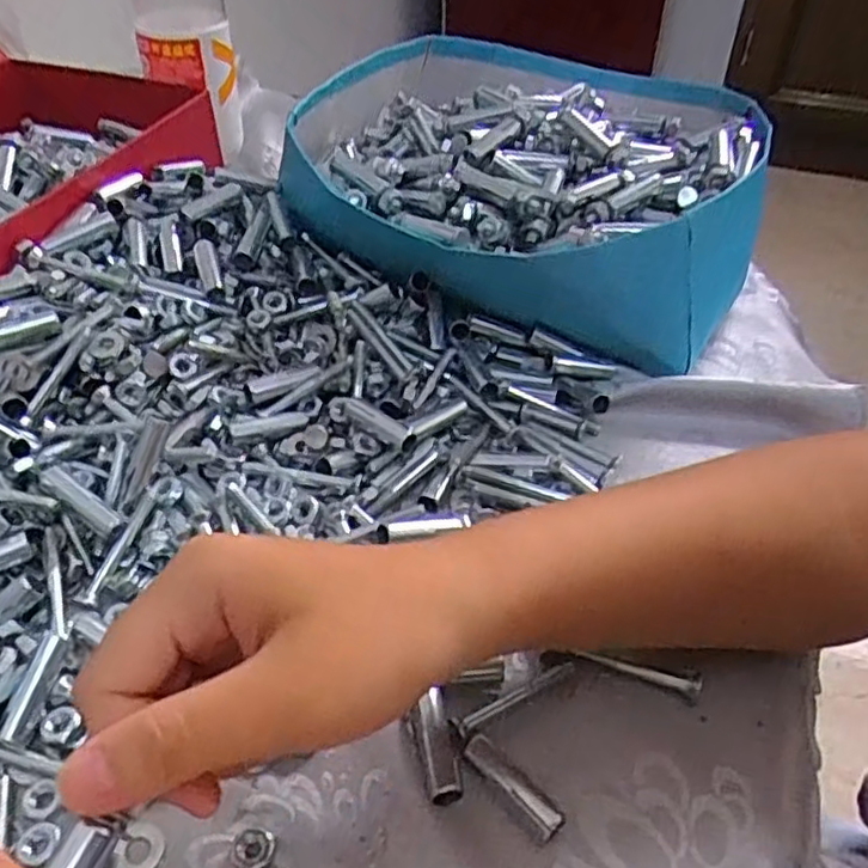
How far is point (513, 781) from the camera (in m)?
0.264
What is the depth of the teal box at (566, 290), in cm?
50.6
